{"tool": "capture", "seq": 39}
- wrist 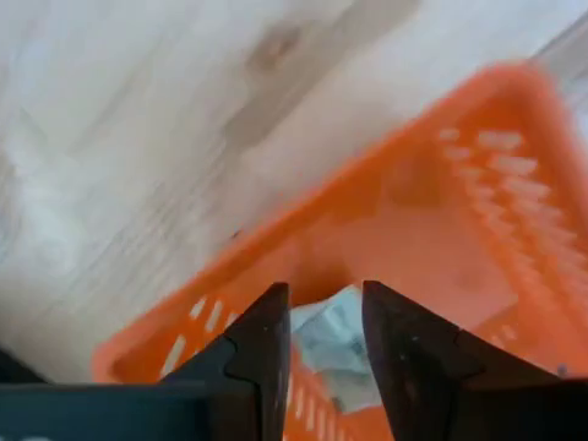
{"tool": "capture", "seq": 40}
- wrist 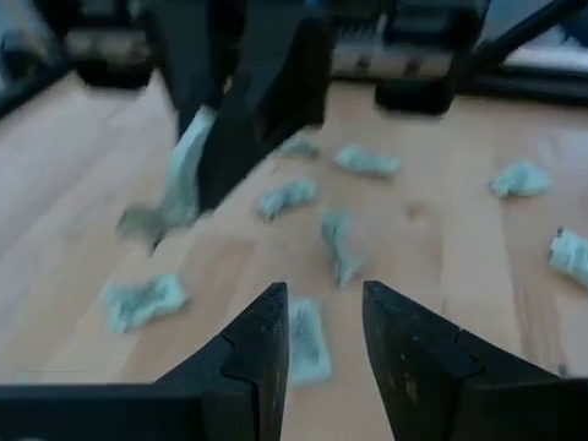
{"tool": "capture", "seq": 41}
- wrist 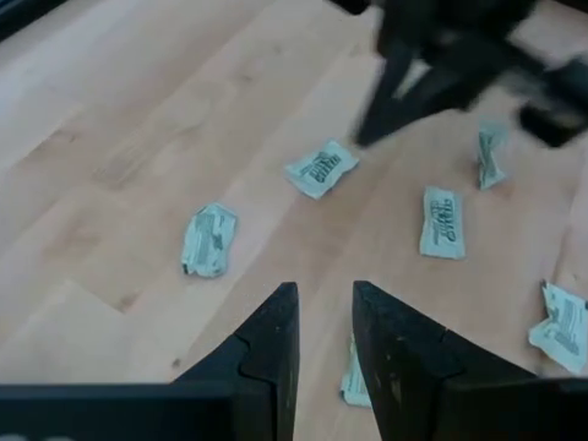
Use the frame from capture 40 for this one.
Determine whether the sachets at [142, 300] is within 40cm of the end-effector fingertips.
Yes
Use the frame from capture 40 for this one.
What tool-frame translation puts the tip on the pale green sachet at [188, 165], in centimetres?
Left 4.2cm, up 2.9cm, forward 3.1cm
